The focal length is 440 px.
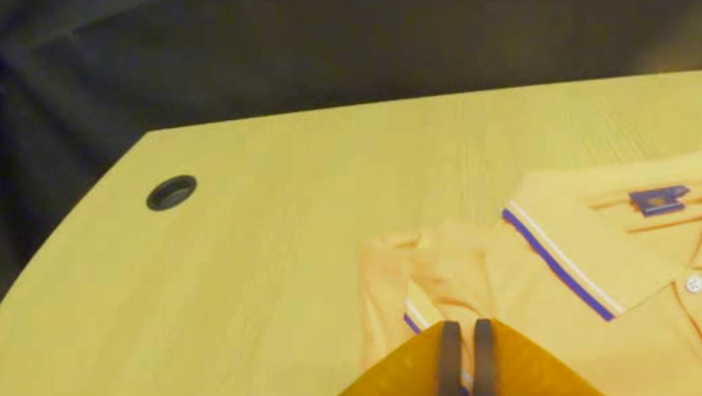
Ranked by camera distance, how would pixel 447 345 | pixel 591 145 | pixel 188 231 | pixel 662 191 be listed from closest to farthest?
pixel 447 345 → pixel 662 191 → pixel 591 145 → pixel 188 231

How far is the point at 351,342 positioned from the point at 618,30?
41.8cm

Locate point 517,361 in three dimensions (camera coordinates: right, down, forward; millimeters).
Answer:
(45, 57, 114)

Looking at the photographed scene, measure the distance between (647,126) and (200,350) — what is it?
0.367 m

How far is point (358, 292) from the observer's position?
0.237m

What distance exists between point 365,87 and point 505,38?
0.171 meters

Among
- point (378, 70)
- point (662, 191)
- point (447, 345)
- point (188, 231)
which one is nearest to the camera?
point (447, 345)

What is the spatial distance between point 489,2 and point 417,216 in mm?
275

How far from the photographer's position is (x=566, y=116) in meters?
0.326

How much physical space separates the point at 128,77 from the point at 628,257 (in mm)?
652

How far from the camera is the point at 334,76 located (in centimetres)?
48.3

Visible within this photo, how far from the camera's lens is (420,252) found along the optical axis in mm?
247

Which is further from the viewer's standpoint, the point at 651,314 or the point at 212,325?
the point at 212,325

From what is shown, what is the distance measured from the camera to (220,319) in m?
0.245

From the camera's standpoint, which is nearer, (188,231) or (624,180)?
(624,180)

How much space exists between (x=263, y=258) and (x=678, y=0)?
1.570ft

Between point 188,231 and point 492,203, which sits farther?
point 188,231

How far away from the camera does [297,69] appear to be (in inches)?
19.29

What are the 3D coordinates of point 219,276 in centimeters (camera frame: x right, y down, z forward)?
(-8.9, 6.0, 27.6)

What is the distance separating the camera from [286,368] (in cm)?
20.6

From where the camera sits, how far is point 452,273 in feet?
0.717

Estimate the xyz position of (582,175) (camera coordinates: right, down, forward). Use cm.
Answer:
(14.5, -1.3, 24.3)

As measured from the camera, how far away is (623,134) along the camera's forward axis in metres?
0.282
